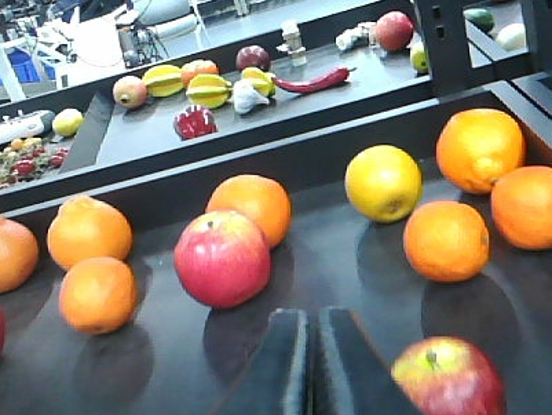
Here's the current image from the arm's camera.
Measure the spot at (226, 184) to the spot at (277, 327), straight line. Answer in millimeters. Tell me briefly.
~655 millimeters

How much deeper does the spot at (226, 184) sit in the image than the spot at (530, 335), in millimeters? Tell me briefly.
Approximately 267 millimeters.

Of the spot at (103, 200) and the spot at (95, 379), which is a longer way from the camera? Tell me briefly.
I think the spot at (103, 200).

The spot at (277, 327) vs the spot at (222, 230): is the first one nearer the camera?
yes

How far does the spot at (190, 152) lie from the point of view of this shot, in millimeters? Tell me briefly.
The depth is 946 millimeters.

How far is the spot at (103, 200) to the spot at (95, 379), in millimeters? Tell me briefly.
approx 279 millimeters

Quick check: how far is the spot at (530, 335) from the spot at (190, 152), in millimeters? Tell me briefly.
Approximately 571 millimeters.

